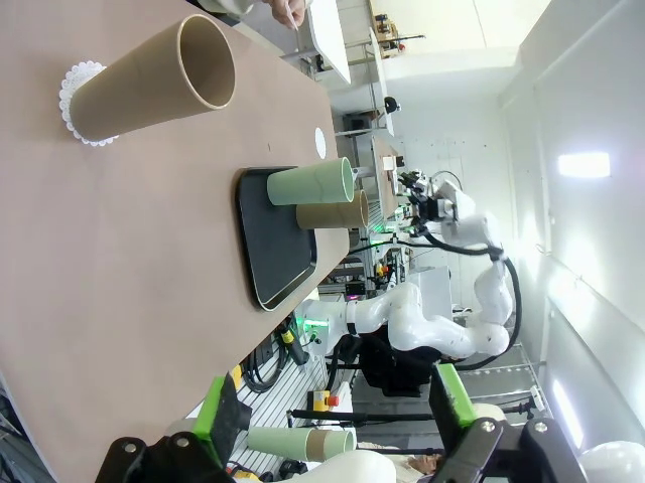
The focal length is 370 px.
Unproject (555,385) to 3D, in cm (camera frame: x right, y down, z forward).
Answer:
(279.8, 166.9, 347.0)

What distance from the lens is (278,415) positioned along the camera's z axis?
0.978 meters

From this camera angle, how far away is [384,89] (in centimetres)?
354.6

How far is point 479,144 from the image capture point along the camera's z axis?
527.5 cm

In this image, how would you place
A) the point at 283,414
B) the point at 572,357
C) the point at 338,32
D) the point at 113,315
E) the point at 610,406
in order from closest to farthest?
1. the point at 113,315
2. the point at 283,414
3. the point at 338,32
4. the point at 610,406
5. the point at 572,357

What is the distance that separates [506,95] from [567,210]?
243.0 centimetres

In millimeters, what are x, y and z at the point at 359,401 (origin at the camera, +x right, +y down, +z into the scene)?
(489, 1961, 4268)

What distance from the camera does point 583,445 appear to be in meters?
2.456

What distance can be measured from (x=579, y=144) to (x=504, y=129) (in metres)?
2.679

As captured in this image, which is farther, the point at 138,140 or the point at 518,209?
the point at 518,209

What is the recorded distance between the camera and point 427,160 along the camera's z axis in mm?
5561

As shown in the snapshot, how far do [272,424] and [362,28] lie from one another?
14.588ft

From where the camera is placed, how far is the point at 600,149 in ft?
7.429

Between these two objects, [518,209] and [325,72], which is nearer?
[325,72]

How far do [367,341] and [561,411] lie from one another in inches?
99.66

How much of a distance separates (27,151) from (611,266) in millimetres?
3300

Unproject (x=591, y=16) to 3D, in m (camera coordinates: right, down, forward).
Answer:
(2.067, -1.749, 1.799)

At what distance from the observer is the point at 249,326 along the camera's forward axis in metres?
0.605

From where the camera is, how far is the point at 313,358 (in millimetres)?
1224

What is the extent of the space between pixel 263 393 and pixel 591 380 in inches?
127.74

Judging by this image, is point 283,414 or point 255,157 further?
point 283,414

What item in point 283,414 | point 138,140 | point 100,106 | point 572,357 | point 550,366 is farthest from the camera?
point 550,366

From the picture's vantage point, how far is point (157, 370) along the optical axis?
0.386m
